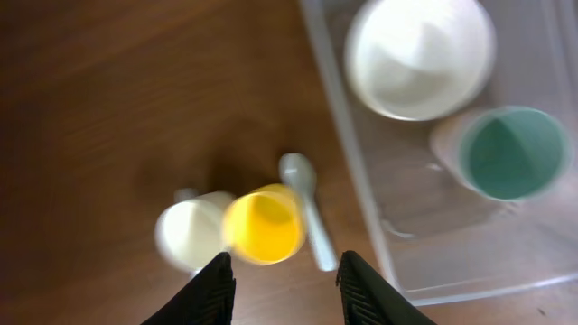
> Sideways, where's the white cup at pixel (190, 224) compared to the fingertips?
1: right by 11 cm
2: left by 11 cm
2: left by 11 cm
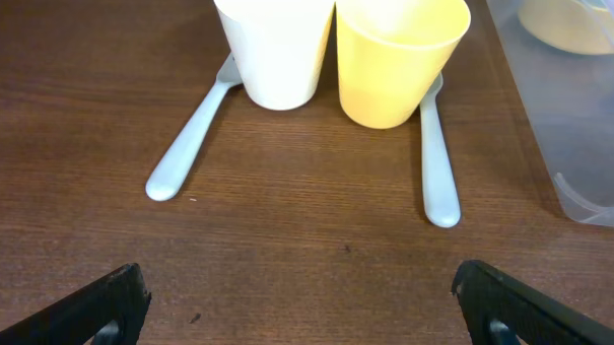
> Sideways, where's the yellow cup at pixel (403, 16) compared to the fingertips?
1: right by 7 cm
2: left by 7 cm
1: right by 7 cm
